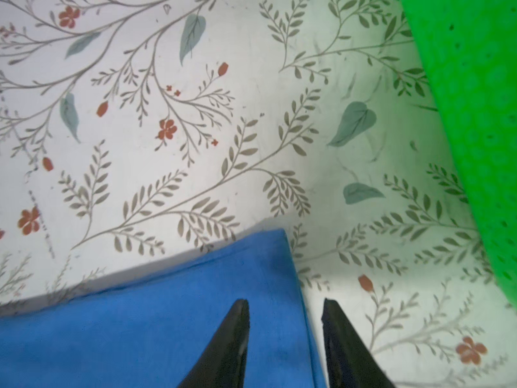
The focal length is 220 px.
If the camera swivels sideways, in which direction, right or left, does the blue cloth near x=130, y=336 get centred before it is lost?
left

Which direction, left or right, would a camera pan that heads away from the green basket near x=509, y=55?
left

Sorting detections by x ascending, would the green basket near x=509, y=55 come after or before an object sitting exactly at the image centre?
after

